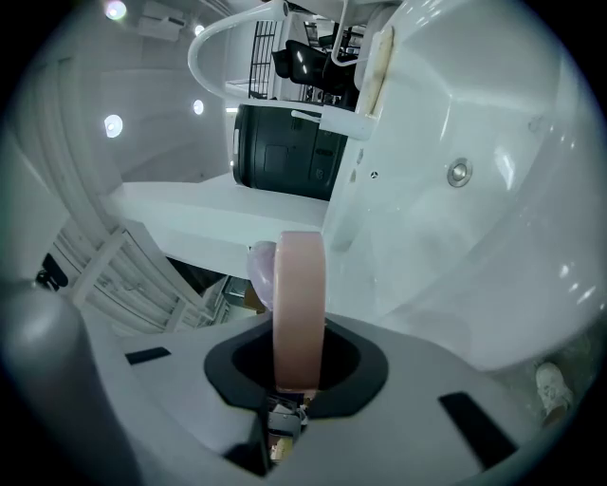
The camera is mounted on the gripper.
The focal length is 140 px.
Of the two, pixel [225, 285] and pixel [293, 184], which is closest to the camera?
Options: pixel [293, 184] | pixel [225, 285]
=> pixel [293, 184]
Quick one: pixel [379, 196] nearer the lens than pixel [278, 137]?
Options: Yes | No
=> Yes
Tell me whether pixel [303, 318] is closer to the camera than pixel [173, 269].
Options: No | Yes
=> Yes
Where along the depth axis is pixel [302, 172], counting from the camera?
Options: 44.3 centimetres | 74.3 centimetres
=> 74.3 centimetres
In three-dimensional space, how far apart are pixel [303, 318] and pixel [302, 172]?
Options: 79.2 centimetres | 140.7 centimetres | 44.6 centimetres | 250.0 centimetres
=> 79.2 centimetres
